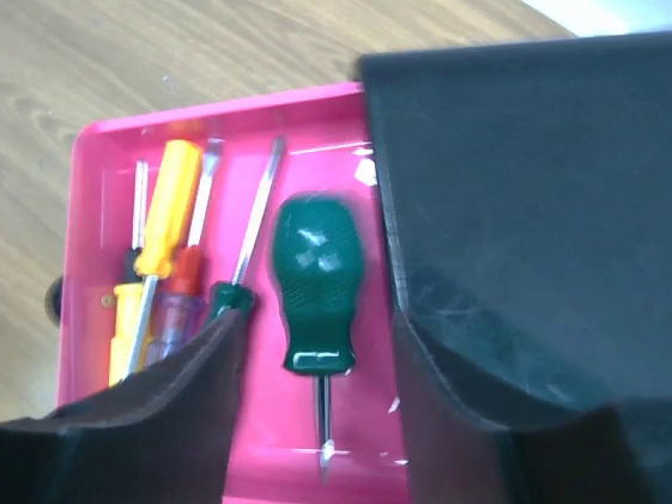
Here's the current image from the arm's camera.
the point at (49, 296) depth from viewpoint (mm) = 337
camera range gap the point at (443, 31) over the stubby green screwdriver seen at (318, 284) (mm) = 220
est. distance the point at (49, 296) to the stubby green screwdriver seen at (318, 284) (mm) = 266
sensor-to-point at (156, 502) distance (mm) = 77
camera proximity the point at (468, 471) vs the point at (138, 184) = point at (468, 471)
